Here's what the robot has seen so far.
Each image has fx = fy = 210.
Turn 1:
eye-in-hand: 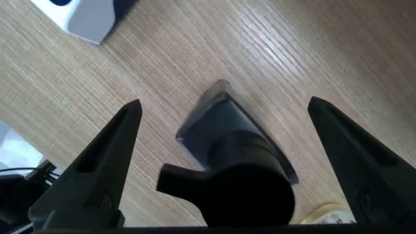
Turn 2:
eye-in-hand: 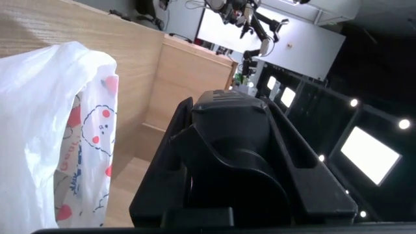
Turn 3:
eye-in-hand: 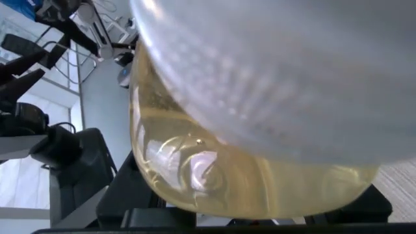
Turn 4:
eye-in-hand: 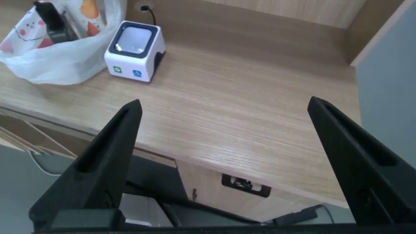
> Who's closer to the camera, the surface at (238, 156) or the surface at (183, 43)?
Comparing how far the surface at (238, 156) and the surface at (183, 43) are from the camera, the nearer is the surface at (238, 156).
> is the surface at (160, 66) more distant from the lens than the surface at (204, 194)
no
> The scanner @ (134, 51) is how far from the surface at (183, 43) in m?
The 3D distance between the surface at (183, 43) and the scanner @ (134, 51) comes to 0.149m.
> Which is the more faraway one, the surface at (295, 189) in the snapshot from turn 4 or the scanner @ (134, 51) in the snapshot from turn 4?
Given the surface at (295, 189) in the snapshot from turn 4 and the scanner @ (134, 51) in the snapshot from turn 4, the farther one from the lens is the scanner @ (134, 51) in the snapshot from turn 4.
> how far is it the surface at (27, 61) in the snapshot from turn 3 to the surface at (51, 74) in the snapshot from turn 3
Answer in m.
A straight line from the surface at (27, 61) in the snapshot from turn 3 to the surface at (51, 74) in the snapshot from turn 3 would be 2.917m long.
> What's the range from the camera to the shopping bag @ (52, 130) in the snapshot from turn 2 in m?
The camera sees the shopping bag @ (52, 130) in the snapshot from turn 2 at a depth of 0.185m.
